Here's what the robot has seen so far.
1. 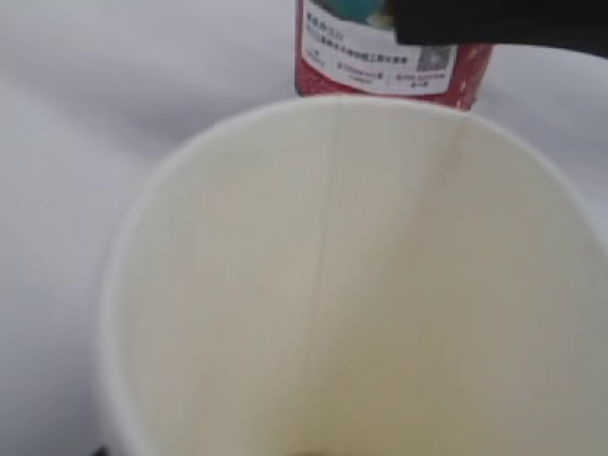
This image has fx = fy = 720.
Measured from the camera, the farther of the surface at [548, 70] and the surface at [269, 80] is the surface at [548, 70].
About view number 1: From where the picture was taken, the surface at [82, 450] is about 15 cm away.
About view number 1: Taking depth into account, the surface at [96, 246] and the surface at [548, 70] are 31 cm apart.
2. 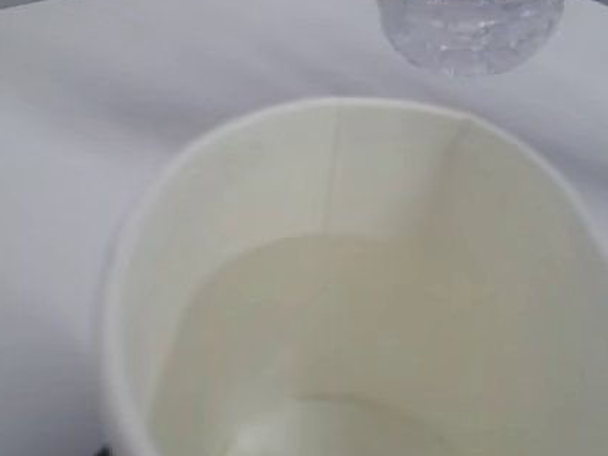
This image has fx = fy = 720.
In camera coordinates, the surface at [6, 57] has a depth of 34 cm.
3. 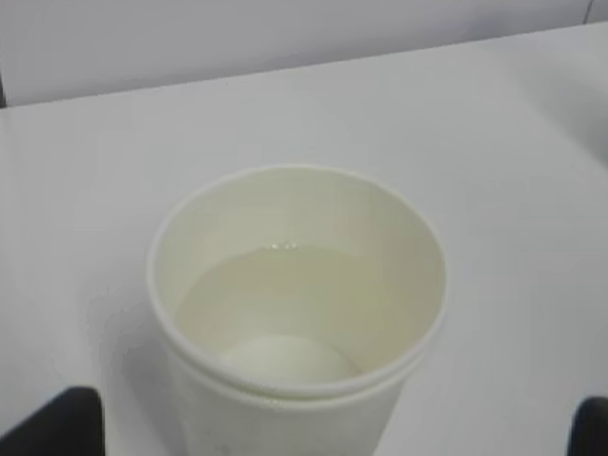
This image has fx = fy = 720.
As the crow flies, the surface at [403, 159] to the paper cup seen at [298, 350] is 14 cm.
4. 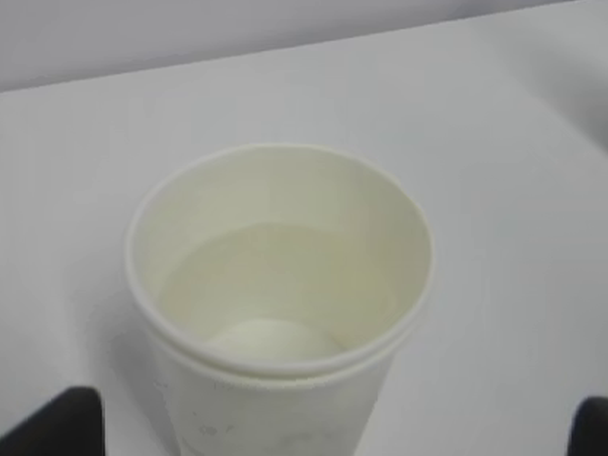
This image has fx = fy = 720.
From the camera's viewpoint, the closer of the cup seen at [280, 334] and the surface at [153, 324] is the surface at [153, 324].
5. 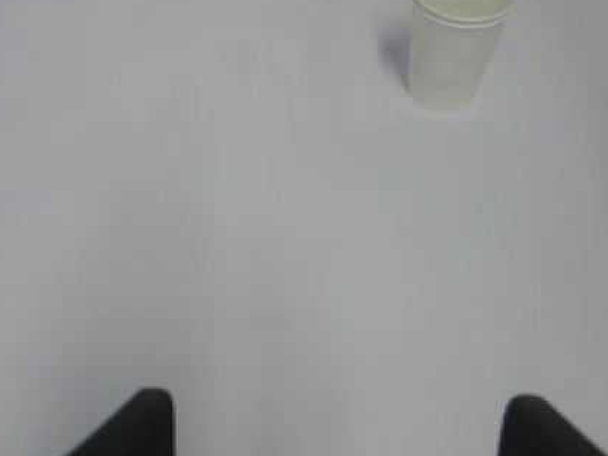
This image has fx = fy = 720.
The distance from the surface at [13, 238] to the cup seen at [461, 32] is 30 cm.
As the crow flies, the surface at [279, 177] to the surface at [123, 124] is 12 cm.
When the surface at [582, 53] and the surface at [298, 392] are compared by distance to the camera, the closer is the surface at [298, 392].
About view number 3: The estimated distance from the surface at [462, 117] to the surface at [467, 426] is 20 cm.
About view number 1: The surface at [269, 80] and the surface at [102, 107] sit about 8 cm from each other.
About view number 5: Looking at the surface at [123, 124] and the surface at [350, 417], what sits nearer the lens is the surface at [350, 417].
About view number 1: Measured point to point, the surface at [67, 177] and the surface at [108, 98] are 6 cm apart.
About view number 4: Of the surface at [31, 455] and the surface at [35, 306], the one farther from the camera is the surface at [35, 306].
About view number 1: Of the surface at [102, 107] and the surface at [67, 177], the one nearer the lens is the surface at [67, 177].
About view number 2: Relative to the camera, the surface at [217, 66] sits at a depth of 38 cm.
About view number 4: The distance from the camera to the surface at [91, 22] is 36 cm.
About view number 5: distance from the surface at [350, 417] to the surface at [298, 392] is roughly 3 cm
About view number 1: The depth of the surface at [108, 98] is 28 cm.
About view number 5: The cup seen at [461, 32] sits 46 cm from the camera.
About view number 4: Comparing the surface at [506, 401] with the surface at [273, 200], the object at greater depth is the surface at [506, 401].
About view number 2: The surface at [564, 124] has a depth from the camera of 41 cm.
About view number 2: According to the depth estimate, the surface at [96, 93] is 33 cm from the camera.
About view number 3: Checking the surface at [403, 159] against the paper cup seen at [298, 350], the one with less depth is the paper cup seen at [298, 350].
